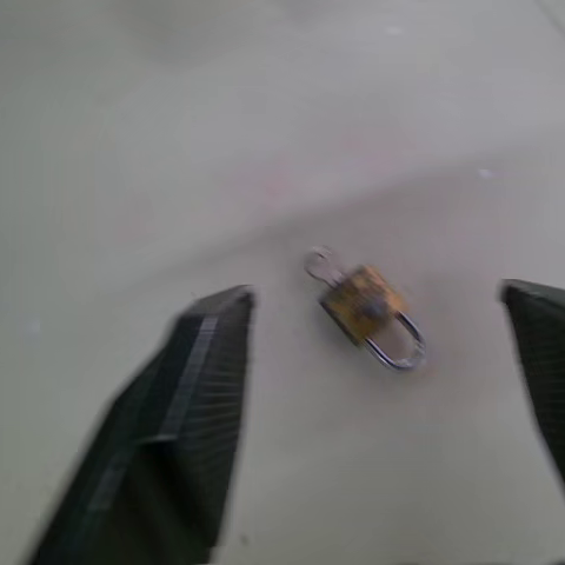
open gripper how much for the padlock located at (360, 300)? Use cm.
about 2.3 cm
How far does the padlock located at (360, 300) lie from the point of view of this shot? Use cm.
about 15.7 cm
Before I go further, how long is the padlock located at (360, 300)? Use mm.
about 59 mm
